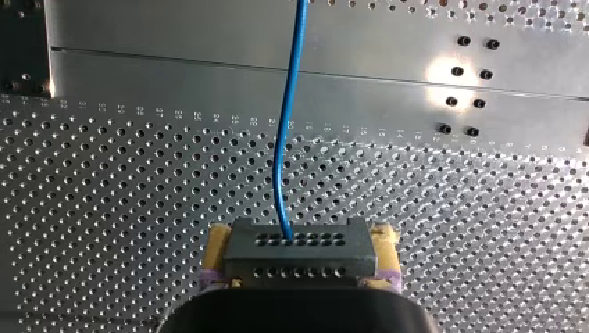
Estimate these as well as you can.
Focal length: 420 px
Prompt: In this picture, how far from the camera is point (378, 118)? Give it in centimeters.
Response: 45.3

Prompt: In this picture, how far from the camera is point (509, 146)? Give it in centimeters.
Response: 46.5

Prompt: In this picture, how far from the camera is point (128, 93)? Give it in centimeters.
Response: 44.1

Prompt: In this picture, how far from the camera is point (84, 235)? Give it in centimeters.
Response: 48.9

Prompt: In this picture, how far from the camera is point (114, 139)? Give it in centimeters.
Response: 46.0

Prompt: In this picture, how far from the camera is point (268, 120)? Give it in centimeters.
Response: 45.2

